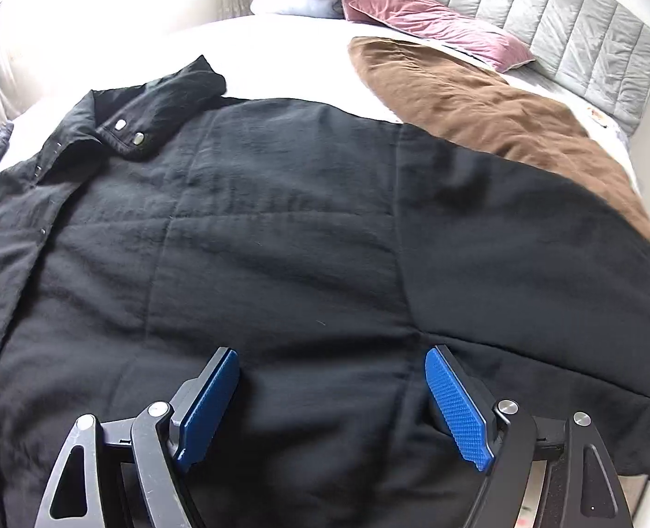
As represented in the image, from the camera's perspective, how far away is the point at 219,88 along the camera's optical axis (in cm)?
19.5

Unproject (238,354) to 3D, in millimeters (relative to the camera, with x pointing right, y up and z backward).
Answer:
(-37, -38, -112)

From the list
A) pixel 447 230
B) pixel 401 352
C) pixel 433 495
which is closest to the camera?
pixel 433 495

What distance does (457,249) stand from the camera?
5.04 inches

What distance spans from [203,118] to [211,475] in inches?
9.06

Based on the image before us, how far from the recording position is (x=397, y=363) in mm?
111

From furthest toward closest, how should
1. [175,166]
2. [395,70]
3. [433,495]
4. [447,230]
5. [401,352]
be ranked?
[395,70] → [175,166] → [447,230] → [401,352] → [433,495]

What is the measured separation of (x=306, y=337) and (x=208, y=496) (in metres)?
0.080

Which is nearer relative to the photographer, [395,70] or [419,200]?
[419,200]

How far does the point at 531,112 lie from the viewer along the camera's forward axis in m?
0.264

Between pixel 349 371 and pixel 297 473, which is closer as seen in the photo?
pixel 297 473

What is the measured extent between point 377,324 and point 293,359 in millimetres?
38

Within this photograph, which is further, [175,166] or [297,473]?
[175,166]

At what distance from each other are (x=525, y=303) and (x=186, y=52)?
2.735 ft

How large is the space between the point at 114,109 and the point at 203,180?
139mm

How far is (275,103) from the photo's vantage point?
0.195 meters

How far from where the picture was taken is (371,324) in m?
0.117

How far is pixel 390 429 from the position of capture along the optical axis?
0.094 meters

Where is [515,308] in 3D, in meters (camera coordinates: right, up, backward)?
(0.088, -0.020, -0.111)

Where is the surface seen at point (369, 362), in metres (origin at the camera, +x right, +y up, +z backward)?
(0.018, -0.040, -0.111)

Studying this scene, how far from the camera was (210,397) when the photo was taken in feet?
0.258

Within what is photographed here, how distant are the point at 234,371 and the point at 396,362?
65 millimetres

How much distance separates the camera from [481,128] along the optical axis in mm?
222
